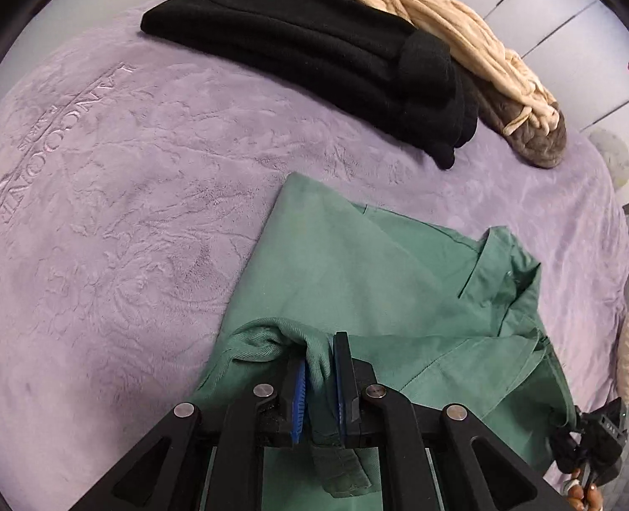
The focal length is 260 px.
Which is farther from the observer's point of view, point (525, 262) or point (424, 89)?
point (525, 262)

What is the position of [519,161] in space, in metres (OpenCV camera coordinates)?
(0.424, -0.207, 0.392)

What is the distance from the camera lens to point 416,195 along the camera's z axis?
23.2 cm

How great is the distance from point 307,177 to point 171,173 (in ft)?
0.322

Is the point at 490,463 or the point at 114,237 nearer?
the point at 490,463

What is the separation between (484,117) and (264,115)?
446 mm

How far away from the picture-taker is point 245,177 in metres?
0.175

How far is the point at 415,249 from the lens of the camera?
19.6 cm

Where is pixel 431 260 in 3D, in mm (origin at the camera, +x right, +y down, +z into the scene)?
(97, 3, 200)

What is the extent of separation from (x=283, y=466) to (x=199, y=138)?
23.2 centimetres

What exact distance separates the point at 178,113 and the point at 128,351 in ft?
0.605

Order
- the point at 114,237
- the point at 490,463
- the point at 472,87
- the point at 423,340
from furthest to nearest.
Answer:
the point at 472,87 → the point at 423,340 → the point at 114,237 → the point at 490,463

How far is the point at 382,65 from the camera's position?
20.5cm

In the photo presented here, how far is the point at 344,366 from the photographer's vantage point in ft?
0.281

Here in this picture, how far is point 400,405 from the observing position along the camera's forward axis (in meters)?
0.063

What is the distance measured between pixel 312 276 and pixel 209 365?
8.3 cm

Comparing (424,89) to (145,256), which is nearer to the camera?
(145,256)

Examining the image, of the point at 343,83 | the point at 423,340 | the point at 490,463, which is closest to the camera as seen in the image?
the point at 490,463

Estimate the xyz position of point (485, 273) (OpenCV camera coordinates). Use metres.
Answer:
(0.172, 0.016, 0.220)

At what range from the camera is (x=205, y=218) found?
6.25 inches

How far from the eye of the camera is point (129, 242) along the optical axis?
0.138 m

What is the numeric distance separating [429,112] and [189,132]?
216 mm

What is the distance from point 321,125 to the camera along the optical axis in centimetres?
21.6
